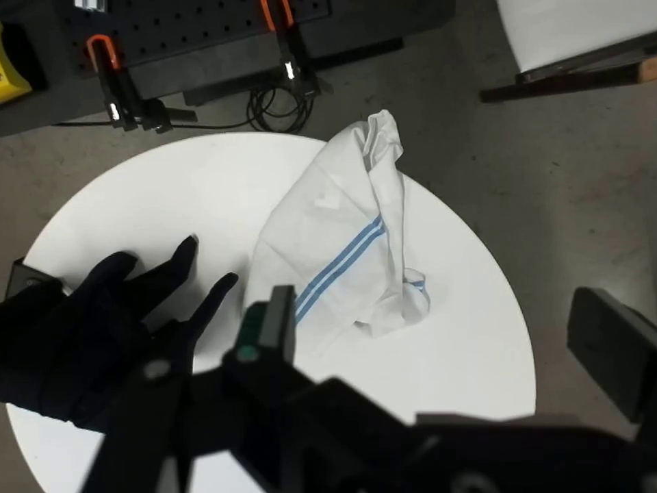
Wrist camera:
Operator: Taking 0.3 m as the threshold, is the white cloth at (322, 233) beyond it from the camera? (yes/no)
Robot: Yes.
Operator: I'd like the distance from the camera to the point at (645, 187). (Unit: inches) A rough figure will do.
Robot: About 58 in.
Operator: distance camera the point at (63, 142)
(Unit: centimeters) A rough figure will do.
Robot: About 163 cm.
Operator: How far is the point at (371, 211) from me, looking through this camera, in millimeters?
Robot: About 733 mm.
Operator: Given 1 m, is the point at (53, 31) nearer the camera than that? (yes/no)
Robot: Yes.
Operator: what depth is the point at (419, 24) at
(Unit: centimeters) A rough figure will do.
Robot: About 56 cm.
